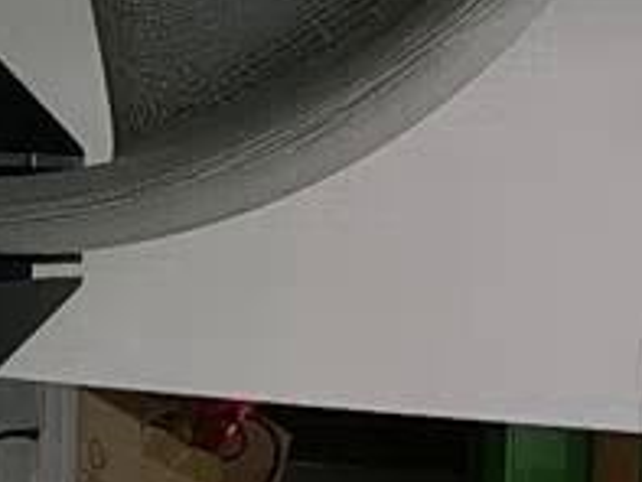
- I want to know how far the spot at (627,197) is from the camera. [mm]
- Approx. 357 millimeters.
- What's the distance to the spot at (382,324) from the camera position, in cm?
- Approx. 38.1 centimeters.
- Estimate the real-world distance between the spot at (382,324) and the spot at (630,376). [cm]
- Approx. 13.2 centimeters.
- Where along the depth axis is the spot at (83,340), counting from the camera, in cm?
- Approx. 41.3 centimeters.
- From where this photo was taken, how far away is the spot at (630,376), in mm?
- Approx. 359 millimeters.
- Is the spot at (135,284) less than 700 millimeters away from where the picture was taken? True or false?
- True.
